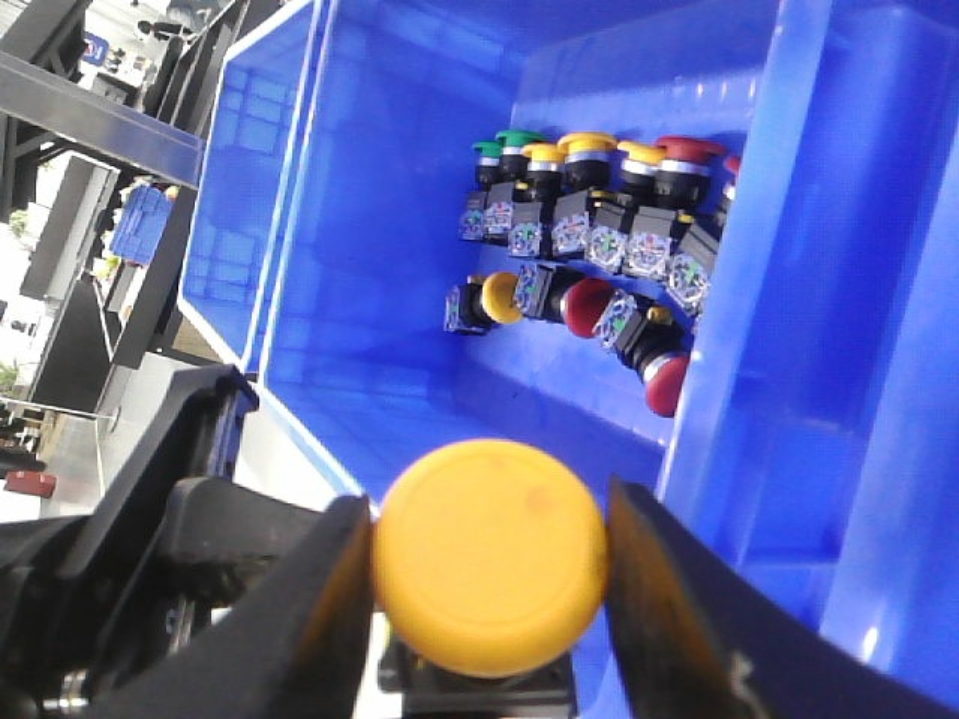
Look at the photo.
Q1. In photo terms, if a rope tied to the blue crate seen at column 271, row 66 is pulled leftwards, does the blue crate seen at column 271, row 66 move away from the centre or toward the centre?
(A) away from the centre
(B) toward the centre
A1. (A) away from the centre

Q2. If the blue crate seen at column 271, row 66 is the target, which direction of camera turn would worsen the aim, right or left?
(A) right
(B) left
A2. (A) right

